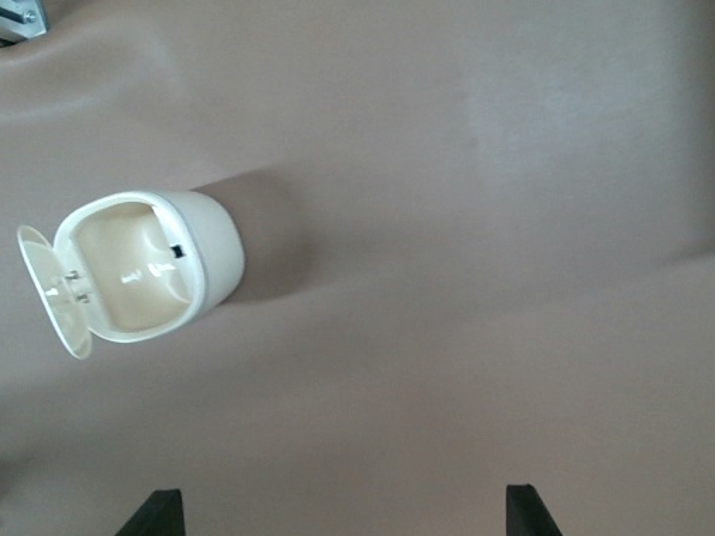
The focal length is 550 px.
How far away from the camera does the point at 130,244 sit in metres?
0.493

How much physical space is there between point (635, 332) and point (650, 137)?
0.199 metres

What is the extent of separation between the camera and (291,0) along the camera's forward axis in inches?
21.96

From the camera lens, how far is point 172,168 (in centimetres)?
60.7

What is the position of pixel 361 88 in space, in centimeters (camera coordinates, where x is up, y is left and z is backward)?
(18.2, -0.5, -56.1)

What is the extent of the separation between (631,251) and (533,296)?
10.8 centimetres

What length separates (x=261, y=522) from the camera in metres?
0.668

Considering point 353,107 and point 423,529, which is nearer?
point 353,107

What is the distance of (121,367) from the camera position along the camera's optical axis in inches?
26.04

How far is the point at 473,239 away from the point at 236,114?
0.281 metres

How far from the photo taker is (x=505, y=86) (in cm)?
53.9

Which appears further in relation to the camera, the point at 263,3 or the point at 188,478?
the point at 188,478

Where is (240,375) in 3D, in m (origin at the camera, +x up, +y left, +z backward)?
(-0.127, 0.136, -0.638)

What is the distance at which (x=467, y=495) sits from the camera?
2.027 feet

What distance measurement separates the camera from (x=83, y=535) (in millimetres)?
715

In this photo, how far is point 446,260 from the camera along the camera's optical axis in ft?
1.892

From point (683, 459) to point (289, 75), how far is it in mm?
593

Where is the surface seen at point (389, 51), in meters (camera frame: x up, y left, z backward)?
(0.216, -0.033, -0.551)

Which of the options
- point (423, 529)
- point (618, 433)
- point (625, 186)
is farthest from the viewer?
point (423, 529)

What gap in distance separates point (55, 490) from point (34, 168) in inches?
16.13

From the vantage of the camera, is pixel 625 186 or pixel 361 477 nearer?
pixel 625 186

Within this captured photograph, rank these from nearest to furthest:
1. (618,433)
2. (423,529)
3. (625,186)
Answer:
(625,186)
(618,433)
(423,529)

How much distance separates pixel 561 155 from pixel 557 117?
3.7 centimetres
